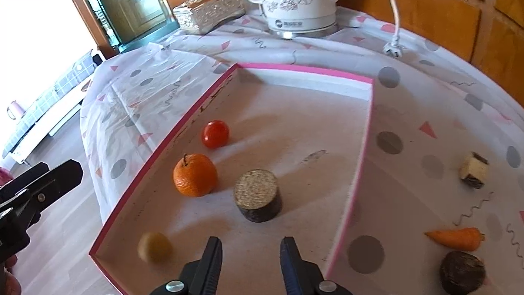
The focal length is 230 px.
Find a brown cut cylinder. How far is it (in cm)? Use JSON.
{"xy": [257, 196], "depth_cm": 16.8}
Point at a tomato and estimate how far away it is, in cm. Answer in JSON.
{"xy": [216, 134], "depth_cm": 22.7}
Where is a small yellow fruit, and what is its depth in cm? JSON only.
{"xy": [154, 247], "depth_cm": 16.8}
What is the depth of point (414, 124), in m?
0.21
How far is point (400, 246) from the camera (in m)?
0.15
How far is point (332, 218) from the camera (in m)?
0.17
